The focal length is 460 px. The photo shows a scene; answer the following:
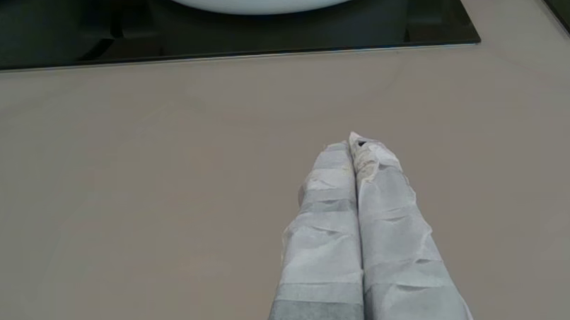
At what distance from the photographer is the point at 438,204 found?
27.7 cm

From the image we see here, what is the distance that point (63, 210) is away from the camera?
11.90 inches

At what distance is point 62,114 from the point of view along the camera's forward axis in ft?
1.211

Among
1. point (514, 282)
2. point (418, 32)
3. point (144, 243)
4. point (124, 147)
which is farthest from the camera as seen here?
point (418, 32)

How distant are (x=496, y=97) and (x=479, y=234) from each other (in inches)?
5.09

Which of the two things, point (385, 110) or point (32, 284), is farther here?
point (385, 110)

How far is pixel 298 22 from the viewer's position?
0.429m

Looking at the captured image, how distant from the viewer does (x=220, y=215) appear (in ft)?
0.942

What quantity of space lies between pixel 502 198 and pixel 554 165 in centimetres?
5.0

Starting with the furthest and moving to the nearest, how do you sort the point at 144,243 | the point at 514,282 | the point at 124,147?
1. the point at 124,147
2. the point at 144,243
3. the point at 514,282

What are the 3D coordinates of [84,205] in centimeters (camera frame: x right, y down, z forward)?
(-12.9, 3.0, 30.3)

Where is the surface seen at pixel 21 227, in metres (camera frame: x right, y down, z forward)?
(-0.165, 0.043, 0.297)

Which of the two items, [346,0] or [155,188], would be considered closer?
[155,188]

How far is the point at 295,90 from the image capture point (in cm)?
36.4

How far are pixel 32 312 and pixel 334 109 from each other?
0.231 m

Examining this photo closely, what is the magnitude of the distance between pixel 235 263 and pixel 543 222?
0.607 feet

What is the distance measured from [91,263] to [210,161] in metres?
0.098

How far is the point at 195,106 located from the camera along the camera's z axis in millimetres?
362

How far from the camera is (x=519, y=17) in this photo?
408 millimetres

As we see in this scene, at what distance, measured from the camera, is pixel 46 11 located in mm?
487

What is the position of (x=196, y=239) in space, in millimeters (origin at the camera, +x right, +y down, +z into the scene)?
(-53, 48, 277)

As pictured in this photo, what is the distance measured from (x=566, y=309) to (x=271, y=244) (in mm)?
163
